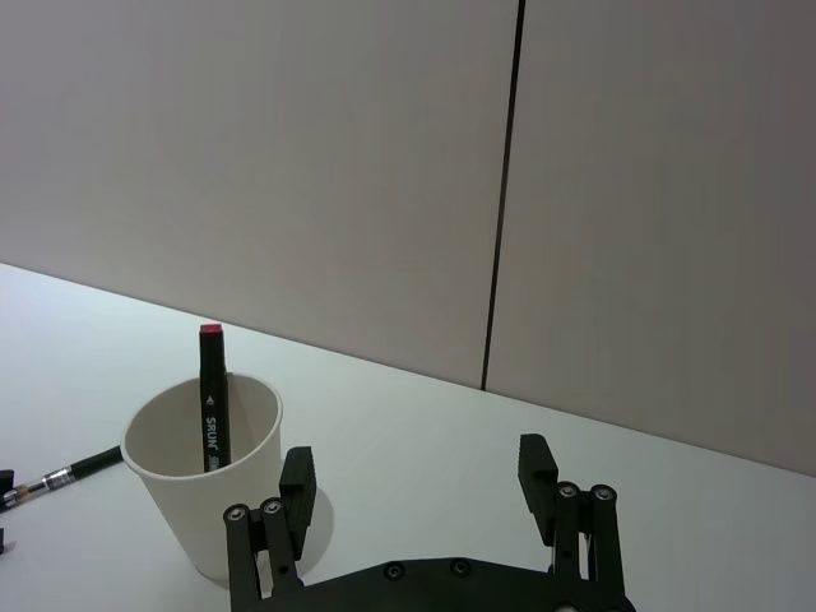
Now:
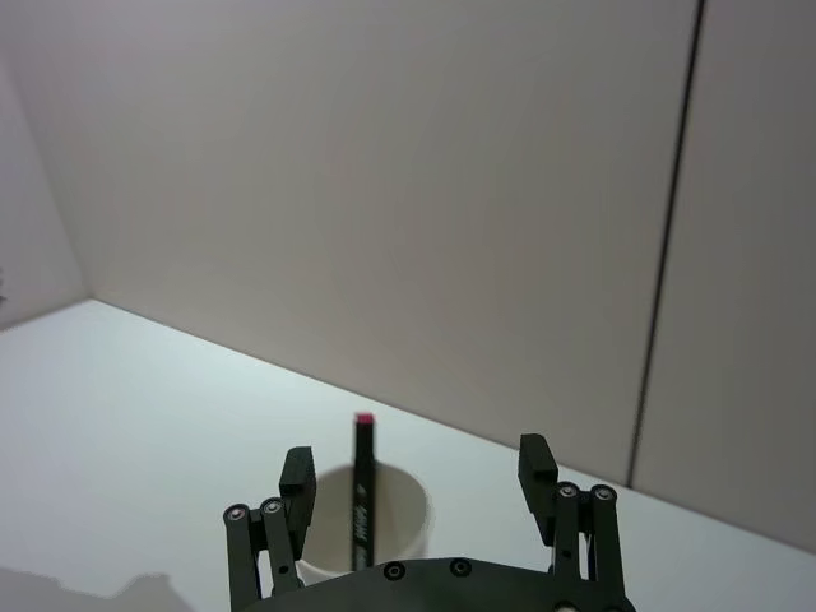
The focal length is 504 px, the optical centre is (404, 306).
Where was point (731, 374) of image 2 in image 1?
[562, 277]
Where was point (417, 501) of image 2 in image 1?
[270, 407]
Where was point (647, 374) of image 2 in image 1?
[493, 281]
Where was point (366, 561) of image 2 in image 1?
[218, 467]
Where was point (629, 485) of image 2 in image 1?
[483, 387]
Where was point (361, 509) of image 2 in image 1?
[211, 419]
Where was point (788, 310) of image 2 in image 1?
[607, 215]
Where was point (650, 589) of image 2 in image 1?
[493, 472]
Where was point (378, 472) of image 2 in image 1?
[229, 383]
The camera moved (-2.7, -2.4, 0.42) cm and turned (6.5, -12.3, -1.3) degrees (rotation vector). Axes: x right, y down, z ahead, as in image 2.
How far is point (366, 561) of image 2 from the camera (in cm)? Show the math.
Same point in image 1: (218, 467)
Lens distortion: small
Corrected for the turn = (218, 467) rotated by (-6.5, 12.3, 1.3) degrees = (324, 519)
Disparity in x = 324 - 366 = -42 px
Pixels from centre = 324 - 404 = -80 px
Depth = (focal length · move right - pixels from centre · move ahead) / disparity = (504 · (-2.7) - (-80) · 0.42) / (-42) = (-1360.8 - (-33.6)) / (-42) = -1327.2 / (-42) = 31.6 cm
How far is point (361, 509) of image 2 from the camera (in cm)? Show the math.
Same point in image 1: (211, 419)
Lens distortion: small
Corrected for the turn = (211, 419) rotated by (-6.5, 12.3, 1.3) degrees = (320, 470)
Disparity in x = 320 - 361 = -41 px
Pixels from centre = 320 - 404 = -84 px
Depth = (focal length · move right - pixels from centre · move ahead) / disparity = (504 · (-2.7) - (-84) · 0.42) / (-41) = (-1360.8 - (-35.28)) / (-41) = -1325.52 / (-41) = 32.3 cm
